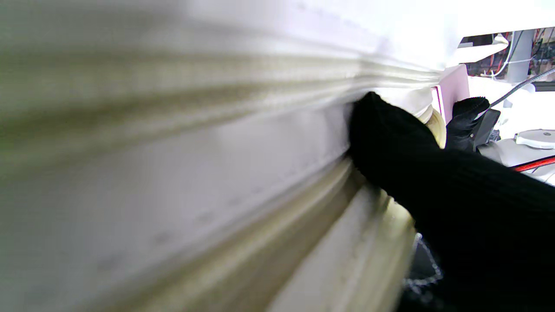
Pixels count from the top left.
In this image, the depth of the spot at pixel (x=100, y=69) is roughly 0.046 metres.
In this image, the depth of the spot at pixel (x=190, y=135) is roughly 0.058 metres.
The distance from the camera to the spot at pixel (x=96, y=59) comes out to 0.046 metres.
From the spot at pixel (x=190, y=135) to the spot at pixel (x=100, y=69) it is 0.022 metres.
